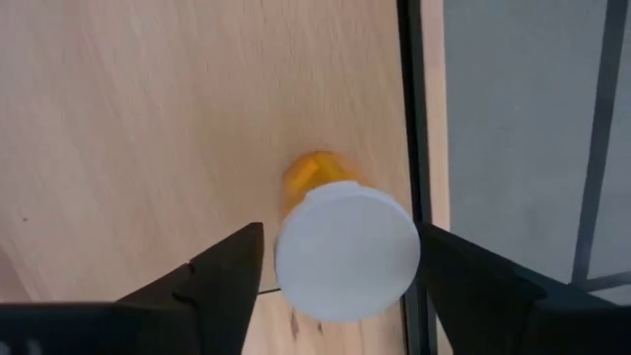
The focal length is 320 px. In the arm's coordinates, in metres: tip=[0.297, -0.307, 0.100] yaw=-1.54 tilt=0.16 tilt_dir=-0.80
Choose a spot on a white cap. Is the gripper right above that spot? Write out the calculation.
White cap: at (346, 246)
Going straight down, the gripper lands at: (345, 234)
Error right in the image ≈ -0.003 m
Error up in the image ≈ 0.003 m
Image right, in the arm's axes = (cos(yaw), sin(yaw)) = (cos(-1.54), sin(-1.54)) = (0.031, -1.000)
Image up, in the arm's axes = (-sin(yaw), cos(yaw)) = (1.000, 0.031)
Move = error right × image right + error up × image up = -0.003 × (0.031, -1.000) + 0.003 × (1.000, 0.031) = (0.003, 0.003) m
New position = tip + move = (0.297, -0.307) + (0.003, 0.003) = (0.300, -0.304) m
Length of the move = √(0.003² + 0.003²) = 0.004 m
Lined up (within 0.02 m)? 0.004 < 0.02, so yes
